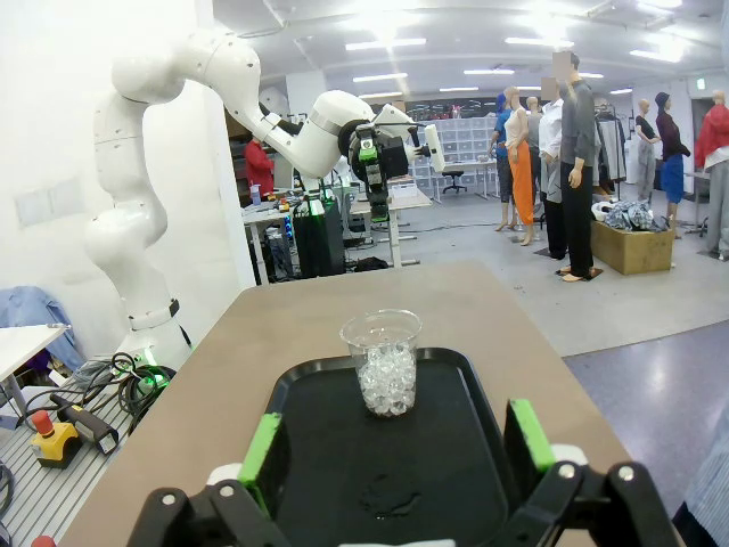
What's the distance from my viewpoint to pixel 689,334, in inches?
roughly 74.1in
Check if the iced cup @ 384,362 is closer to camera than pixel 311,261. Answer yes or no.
yes
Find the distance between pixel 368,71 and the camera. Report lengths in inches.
roughly 209.5in
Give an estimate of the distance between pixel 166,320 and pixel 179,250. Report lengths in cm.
roughly 113.9cm
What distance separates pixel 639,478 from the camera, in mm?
roughly 82mm
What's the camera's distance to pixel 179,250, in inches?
roughly 72.9in
